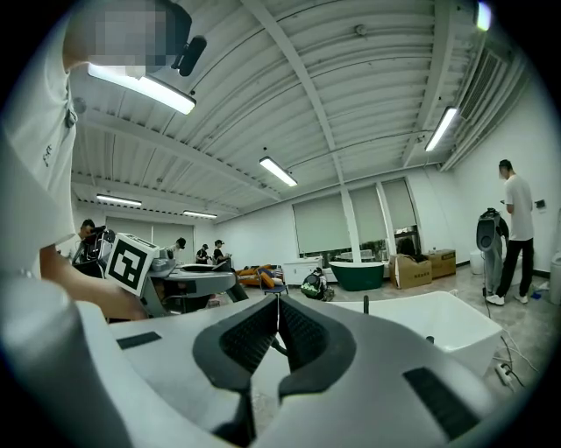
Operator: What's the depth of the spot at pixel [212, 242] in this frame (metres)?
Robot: 4.765m
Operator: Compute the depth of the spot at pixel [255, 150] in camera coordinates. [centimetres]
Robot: 199.3cm
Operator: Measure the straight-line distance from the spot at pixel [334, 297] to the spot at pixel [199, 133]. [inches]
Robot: 141.4in
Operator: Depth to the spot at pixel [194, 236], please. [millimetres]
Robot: 4364mm
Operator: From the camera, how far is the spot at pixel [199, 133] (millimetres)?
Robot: 1420mm
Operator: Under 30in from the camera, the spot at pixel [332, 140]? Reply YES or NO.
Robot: NO
